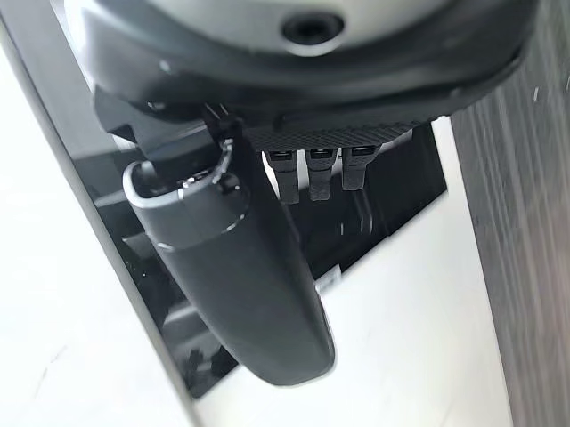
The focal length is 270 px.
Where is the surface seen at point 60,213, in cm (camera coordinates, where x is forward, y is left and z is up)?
(19.9, 16.8, 0.6)

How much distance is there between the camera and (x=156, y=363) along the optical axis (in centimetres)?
22.8

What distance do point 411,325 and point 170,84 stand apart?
1.827ft

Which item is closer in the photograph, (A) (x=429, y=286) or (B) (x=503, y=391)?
(A) (x=429, y=286)

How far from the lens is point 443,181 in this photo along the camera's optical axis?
0.61 metres

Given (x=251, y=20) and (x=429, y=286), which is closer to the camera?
(x=251, y=20)

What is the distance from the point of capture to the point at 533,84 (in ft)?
1.62

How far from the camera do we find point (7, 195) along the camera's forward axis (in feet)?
0.59

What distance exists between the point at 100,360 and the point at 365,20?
0.26 meters

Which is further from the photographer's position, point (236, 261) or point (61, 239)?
point (61, 239)

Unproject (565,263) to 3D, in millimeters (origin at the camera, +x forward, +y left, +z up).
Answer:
(555, -591, -87)

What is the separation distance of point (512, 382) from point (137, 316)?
978 mm

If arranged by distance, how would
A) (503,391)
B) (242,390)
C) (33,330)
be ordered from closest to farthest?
(33,330) → (242,390) → (503,391)

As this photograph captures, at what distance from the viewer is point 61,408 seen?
18.8 centimetres

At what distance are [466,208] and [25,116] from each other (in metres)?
0.80

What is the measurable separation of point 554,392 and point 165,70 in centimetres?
103.6

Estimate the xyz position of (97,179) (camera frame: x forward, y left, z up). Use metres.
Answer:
(0.216, 0.152, 0.035)

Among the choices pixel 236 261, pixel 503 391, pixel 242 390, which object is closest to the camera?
pixel 236 261

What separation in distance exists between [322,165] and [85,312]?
20.5 cm

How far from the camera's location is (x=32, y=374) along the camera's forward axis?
0.18m

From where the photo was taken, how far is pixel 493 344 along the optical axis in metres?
0.73

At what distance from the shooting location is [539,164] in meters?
0.53

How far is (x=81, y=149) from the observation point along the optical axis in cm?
21.1
